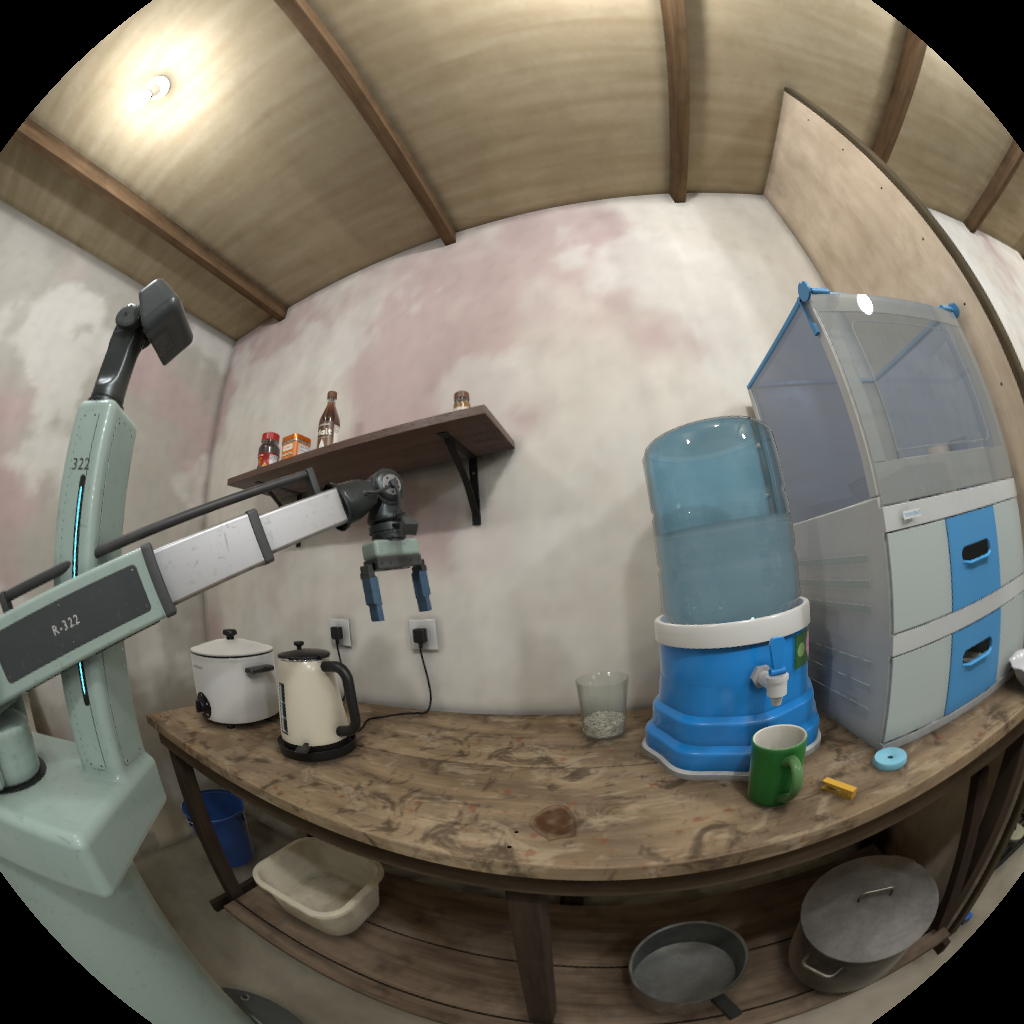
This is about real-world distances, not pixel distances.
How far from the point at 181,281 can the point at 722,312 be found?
2.154m

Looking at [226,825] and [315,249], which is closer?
[226,825]

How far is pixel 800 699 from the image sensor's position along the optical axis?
0.420 m

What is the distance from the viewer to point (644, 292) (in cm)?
95.4

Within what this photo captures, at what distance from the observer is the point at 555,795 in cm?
46.5

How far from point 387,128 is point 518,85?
1.334 ft

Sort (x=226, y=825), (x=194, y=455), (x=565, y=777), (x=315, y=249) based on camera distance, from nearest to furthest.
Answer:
(x=565, y=777), (x=226, y=825), (x=315, y=249), (x=194, y=455)

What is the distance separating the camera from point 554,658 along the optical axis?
2.858 ft

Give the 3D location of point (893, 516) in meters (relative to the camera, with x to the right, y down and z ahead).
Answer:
(0.538, 0.006, 0.337)

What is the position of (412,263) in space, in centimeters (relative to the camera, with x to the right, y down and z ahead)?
(-39.1, -97.7, 122.5)

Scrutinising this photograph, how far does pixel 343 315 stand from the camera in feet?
4.185

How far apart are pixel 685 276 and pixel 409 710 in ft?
5.010

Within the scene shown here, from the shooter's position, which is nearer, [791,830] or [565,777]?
[791,830]

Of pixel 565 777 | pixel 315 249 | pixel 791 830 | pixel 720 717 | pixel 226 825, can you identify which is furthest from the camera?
pixel 315 249

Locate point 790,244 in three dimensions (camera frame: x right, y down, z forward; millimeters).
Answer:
(990, -951, 836)

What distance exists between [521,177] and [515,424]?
0.940 metres

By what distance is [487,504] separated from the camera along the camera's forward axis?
0.979 m

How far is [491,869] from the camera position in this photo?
31.1 cm

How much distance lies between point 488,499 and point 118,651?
0.873 m

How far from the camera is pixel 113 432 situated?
11.79 inches

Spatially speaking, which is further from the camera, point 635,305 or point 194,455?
point 194,455

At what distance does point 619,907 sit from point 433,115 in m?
2.384

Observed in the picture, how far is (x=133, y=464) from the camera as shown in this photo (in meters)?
0.981
